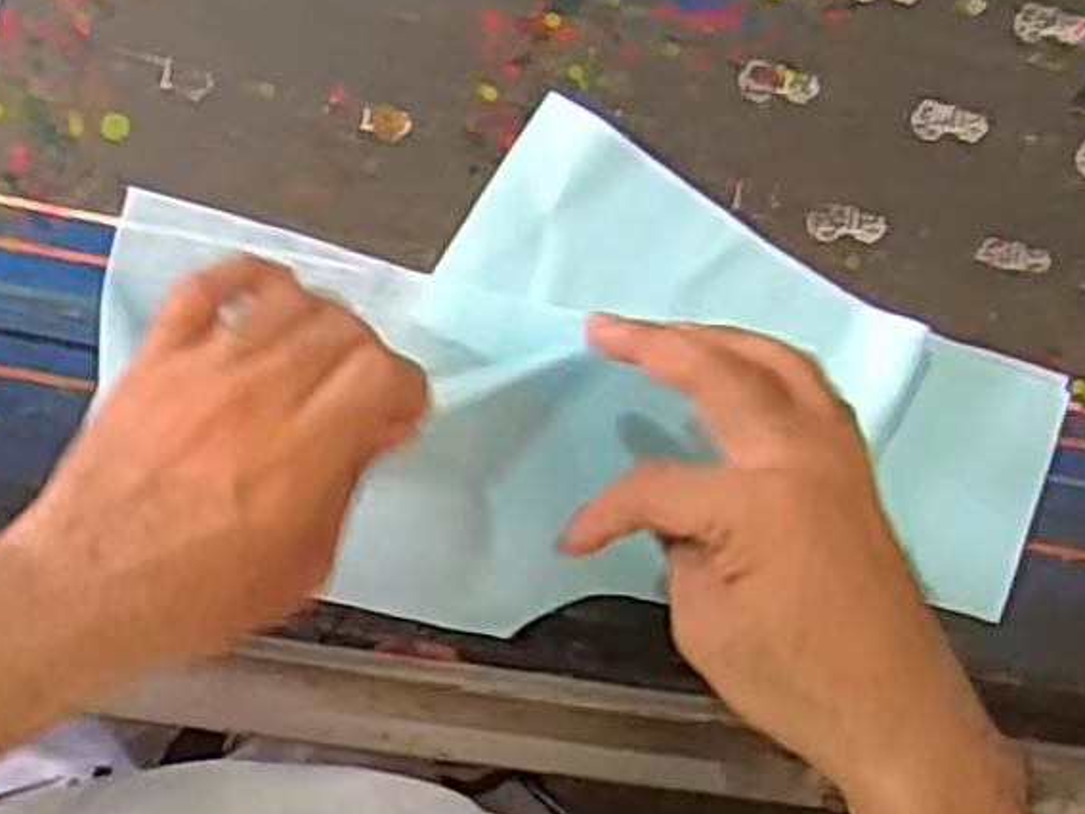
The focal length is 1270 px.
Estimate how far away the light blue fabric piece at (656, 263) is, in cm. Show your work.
Opposite edges: (100, 395), (1042, 369)
True size ≈ 37.0 cm
Apparent size = √((1042 - 100)² + (395 - 369)²) = 942 px
Depth = focal length · true size / apparent size = 1270 · 37.0 / 942 = 49.9 cm
